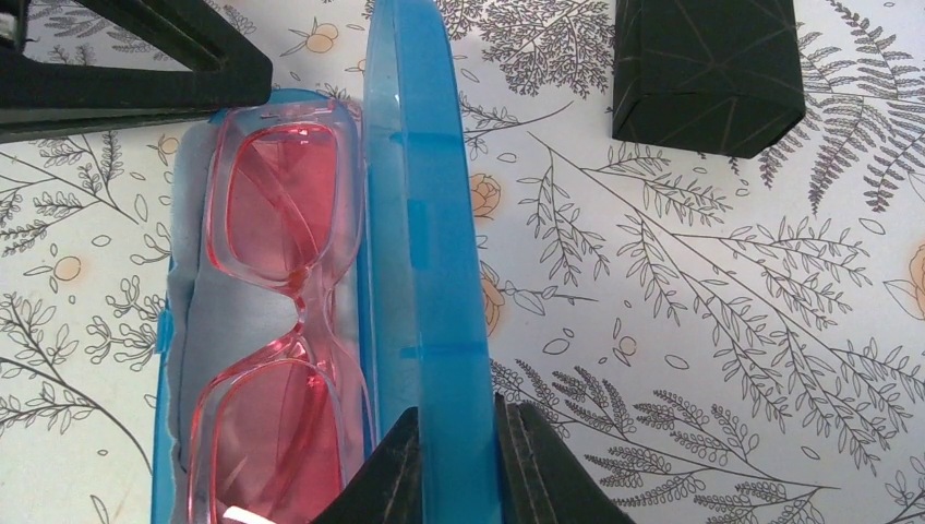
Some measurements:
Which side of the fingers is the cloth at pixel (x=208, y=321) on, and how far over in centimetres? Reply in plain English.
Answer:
6.6 centimeters to the left or so.
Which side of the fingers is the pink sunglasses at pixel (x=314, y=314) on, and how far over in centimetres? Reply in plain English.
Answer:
4.0 centimeters to the left or so.
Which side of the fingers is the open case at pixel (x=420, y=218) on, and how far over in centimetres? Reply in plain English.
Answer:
1.0 centimeters to the left or so.
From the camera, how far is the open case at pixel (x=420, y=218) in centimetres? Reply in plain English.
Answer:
Approximately 8.7 centimeters.
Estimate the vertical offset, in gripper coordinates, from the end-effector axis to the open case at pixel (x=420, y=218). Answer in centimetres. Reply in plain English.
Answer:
It's 4.2 centimeters up in the gripper's frame.
